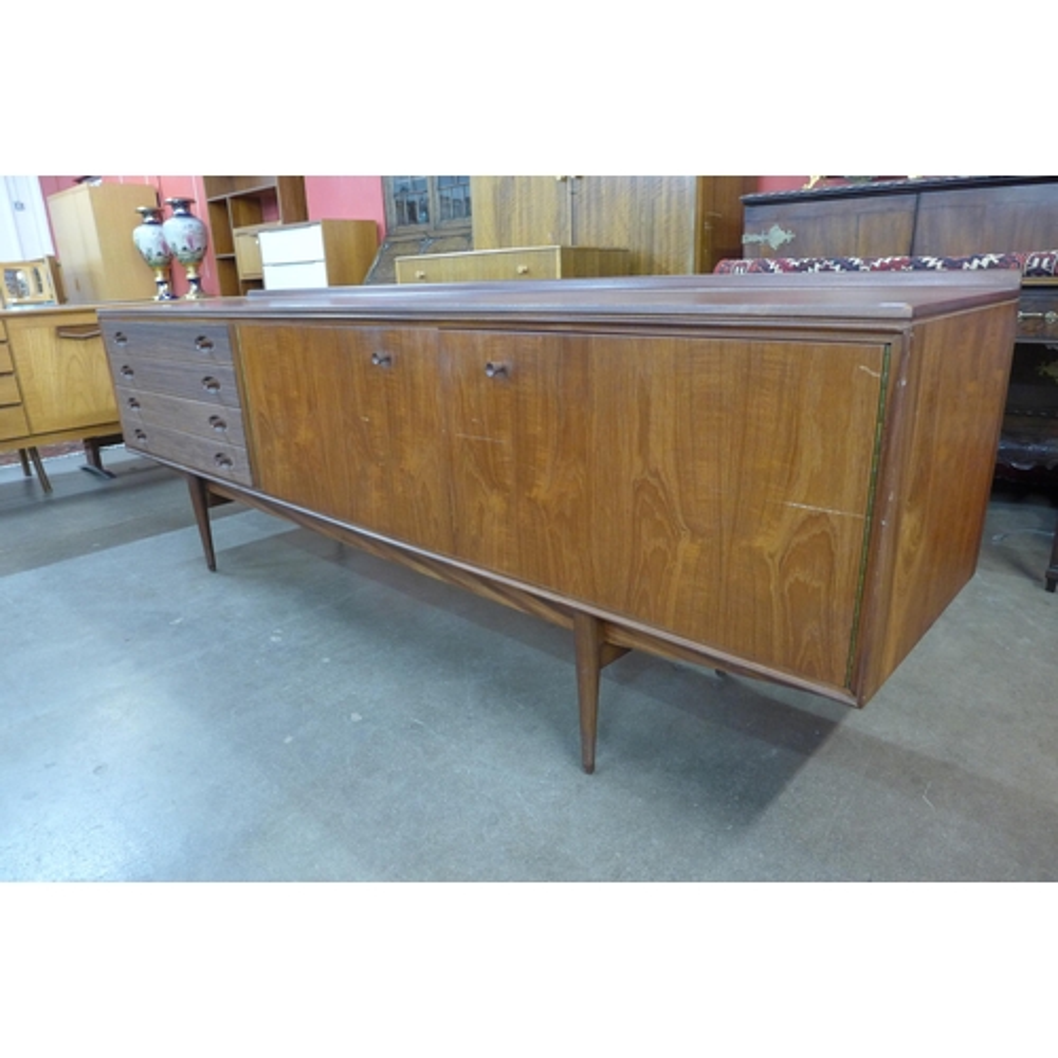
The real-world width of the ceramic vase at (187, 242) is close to 14 centimetres.
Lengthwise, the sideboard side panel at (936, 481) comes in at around 56 centimetres.
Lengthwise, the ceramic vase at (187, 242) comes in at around 38 centimetres.
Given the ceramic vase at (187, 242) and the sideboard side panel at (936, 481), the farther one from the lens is the ceramic vase.
